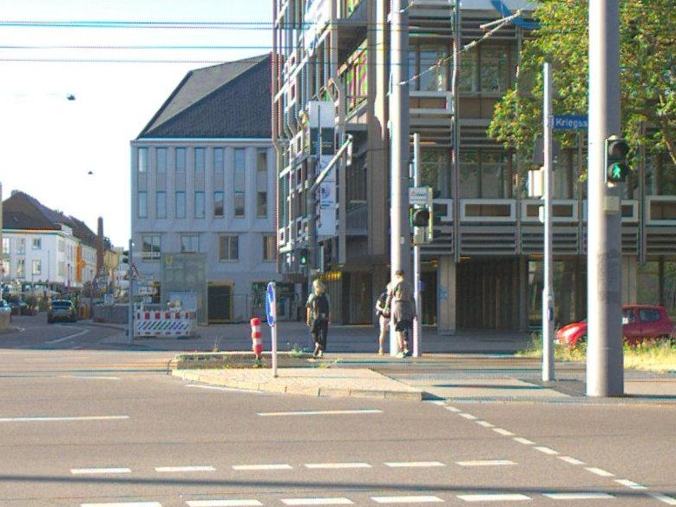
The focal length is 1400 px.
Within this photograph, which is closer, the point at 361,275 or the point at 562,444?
the point at 562,444

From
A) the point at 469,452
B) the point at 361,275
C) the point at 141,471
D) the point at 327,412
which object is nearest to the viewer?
the point at 141,471

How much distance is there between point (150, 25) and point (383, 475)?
13.5m

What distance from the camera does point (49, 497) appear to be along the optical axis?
9.93 m

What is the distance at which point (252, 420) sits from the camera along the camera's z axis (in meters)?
15.1

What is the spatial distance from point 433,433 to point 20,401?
222 inches

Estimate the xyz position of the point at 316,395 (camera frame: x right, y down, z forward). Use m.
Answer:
(-0.28, 1.74, 17.94)

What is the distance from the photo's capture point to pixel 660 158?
5794 cm

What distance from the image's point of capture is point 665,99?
5047 centimetres

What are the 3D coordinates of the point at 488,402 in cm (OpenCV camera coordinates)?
(182, 174, 1721)

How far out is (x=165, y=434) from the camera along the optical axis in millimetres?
13825

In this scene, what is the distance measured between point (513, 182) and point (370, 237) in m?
6.14

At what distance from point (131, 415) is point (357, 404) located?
2.88m

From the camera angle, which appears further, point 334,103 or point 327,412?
point 334,103

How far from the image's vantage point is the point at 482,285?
66.2 metres

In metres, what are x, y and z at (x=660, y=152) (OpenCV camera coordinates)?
(13.11, -3.91, 57.89)

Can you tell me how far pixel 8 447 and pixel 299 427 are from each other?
3228 millimetres

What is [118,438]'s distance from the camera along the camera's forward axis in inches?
532

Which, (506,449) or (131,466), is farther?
(506,449)

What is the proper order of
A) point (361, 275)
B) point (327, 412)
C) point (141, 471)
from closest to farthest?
point (141, 471)
point (327, 412)
point (361, 275)

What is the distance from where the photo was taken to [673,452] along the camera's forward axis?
13.0m

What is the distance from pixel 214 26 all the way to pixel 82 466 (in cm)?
1295

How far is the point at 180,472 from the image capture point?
11.3 metres
